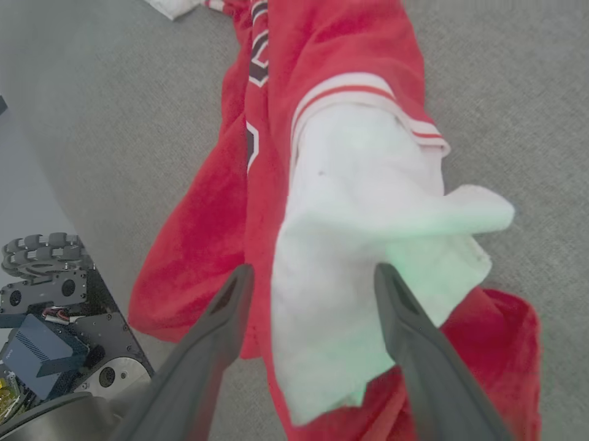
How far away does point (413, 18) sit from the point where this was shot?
7.0 inches
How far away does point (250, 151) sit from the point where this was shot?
6.3 inches
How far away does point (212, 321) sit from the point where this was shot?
3.2 inches
